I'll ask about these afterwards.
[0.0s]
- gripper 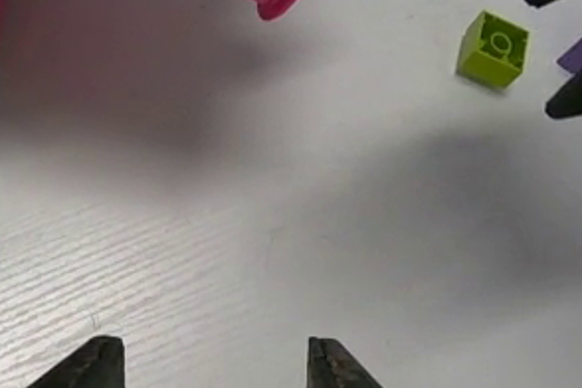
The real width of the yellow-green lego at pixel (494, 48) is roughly 4cm.
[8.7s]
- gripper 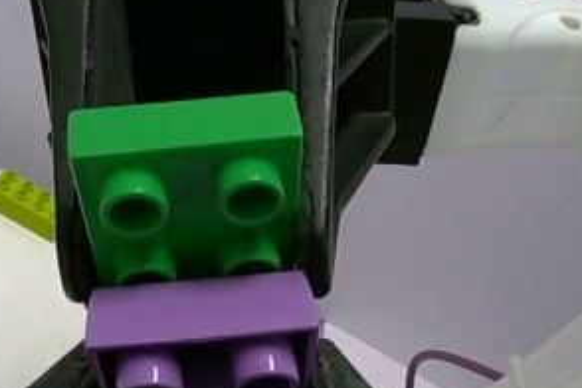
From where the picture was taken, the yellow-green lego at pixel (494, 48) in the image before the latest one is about 45cm away.
